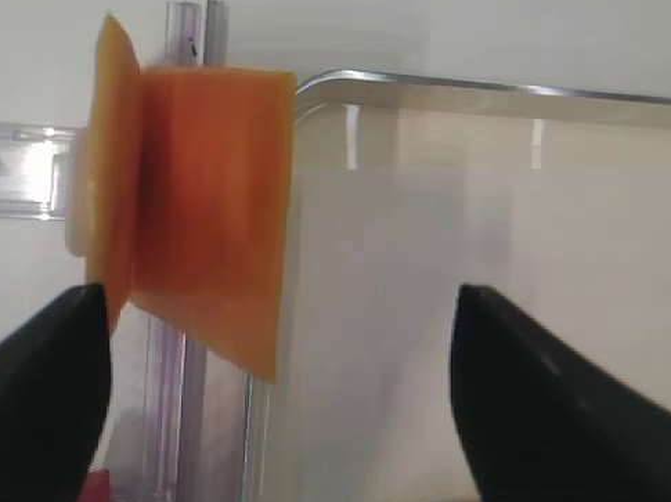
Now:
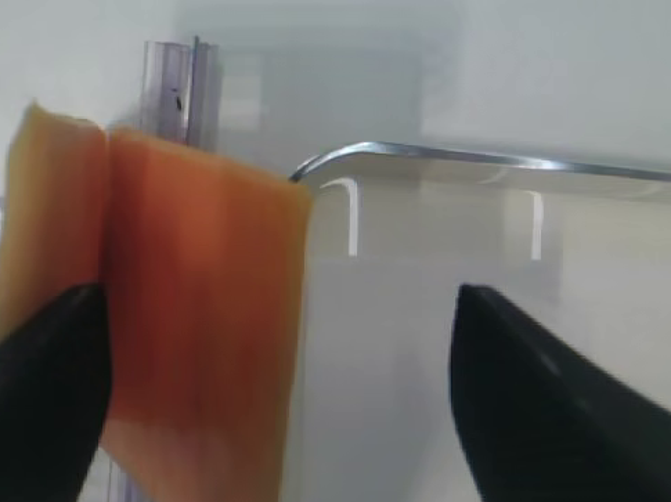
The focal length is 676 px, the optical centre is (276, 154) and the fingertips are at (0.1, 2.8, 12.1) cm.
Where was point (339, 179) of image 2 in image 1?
[326, 103]
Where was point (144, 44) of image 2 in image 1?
[165, 4]
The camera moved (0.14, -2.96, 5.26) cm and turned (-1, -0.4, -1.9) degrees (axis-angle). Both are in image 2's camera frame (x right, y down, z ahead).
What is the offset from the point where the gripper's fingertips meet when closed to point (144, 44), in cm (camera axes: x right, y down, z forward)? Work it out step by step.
In image 1: (165, 4)
Lens distortion: small
Corrected for the turn = (165, 4) rotated by (1, 0.4, 1.9) degrees = (175, -12)
Shift in y = -12 - 44 = -56 px
Pixels from centre = -12 - 154 = -166 px
Depth = (focal length × move down - pixels from centre × move ahead) / shift = (676 × (-2.96) - (-166) × 5.26) / (-56) = (-2000.96 - (-873.16)) / (-56) = -1127.8 / (-56) = 20.1 cm
Right of the camera = (x - centre x) × depth / focal length = (144 - 276) × 20.1 / 676 = -3.9 cm
Down from the camera = (y - centre y) × depth / focal length = (44 - 154) × 20.1 / 676 = -3.3 cm
Offset = (right, down, depth) - fingertips = (-3.9, -3.3, 20.1) - (0.1, 2.8, 12.1) = (-4.0, -6.1, 8.0) cm
Between the fingers? no
